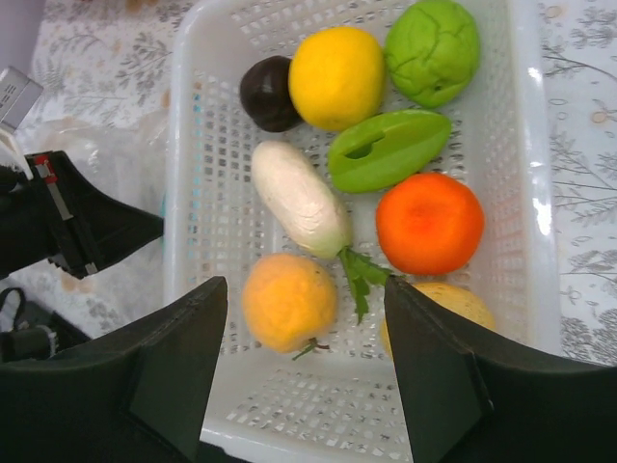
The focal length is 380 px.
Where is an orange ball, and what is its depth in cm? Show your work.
Location: (429, 216)
Endpoints: (376, 223), (484, 223)
Size in the image = 484 - 376 = 108 px
Real size ≈ 7.1 cm
Depth = focal length · real size / size in the image = 380 · 7.1 / 108 = 25.0 cm
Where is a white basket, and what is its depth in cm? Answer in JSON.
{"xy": [324, 407], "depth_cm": 28.2}
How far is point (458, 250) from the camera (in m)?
0.247
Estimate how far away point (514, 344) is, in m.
0.081
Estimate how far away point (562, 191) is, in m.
0.270
